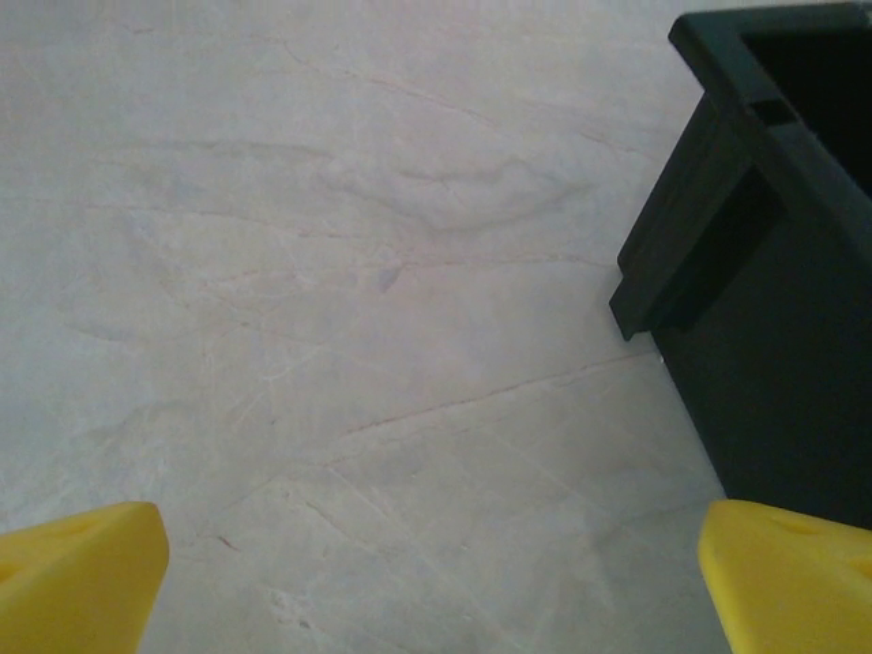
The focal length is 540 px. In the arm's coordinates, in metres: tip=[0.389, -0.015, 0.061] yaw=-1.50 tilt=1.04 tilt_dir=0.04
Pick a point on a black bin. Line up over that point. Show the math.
Black bin: pixel (745, 255)
Going straight down, the gripper lands at: (422, 573)
Offset right in the picture ≈ 0.069 m
Offset up in the picture ≈ 0.056 m
Picture right, in the arm's axes = (cos(yaw), sin(yaw)) = (cos(-1.50), sin(-1.50)) = (0.071, -0.997)
Picture up, in the arm's axes = (-sin(yaw), cos(yaw)) = (0.997, 0.071)
Move = offset right · picture right + offset up · picture up = 0.069 · (0.071, -0.997) + 0.056 · (0.997, 0.071) = (0.061, -0.065) m
New position = tip + move = (0.389, -0.015) + (0.061, -0.065) = (0.450, -0.080) m
Distance to move = √(0.061² + (-0.065)²) = 0.089 m
Lined up before the move (within 0.02 m)? 0.089 ≥ 0.02, so no
